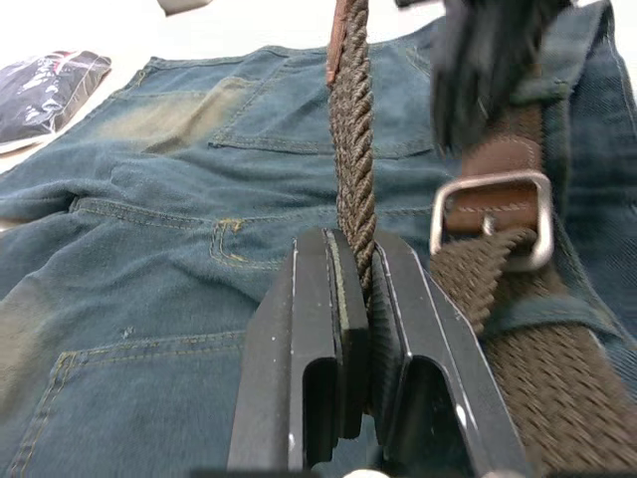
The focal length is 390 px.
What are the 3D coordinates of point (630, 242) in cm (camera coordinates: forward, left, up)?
(16.6, -13.5, -0.2)

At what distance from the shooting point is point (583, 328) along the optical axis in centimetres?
12.3

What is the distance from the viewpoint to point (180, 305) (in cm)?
21.3

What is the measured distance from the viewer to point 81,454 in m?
0.173

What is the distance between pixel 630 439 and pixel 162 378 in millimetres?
178

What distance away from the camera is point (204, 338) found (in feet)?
0.642

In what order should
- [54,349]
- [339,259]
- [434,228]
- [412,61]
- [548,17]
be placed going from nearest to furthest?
[339,259] < [548,17] < [434,228] < [54,349] < [412,61]

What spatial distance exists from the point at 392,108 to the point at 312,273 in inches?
9.92

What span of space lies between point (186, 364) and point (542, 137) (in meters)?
0.218

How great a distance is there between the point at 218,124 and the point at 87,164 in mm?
124

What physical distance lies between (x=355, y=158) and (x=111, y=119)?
44.1cm

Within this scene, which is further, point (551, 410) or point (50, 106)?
point (50, 106)

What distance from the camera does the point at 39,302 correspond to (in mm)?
244

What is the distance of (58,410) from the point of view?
0.192 metres

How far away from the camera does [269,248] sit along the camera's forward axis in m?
0.216

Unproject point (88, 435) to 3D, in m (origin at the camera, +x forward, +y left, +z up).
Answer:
(0.178, 0.105, -0.091)

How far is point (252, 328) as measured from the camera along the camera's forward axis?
6.4 centimetres

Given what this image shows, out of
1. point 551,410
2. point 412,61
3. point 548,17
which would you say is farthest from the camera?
point 412,61

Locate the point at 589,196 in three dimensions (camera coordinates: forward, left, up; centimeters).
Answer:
(18.5, -13.1, 2.0)

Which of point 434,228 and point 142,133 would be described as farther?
point 142,133

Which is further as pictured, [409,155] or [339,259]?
[409,155]

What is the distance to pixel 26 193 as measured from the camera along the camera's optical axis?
324 mm
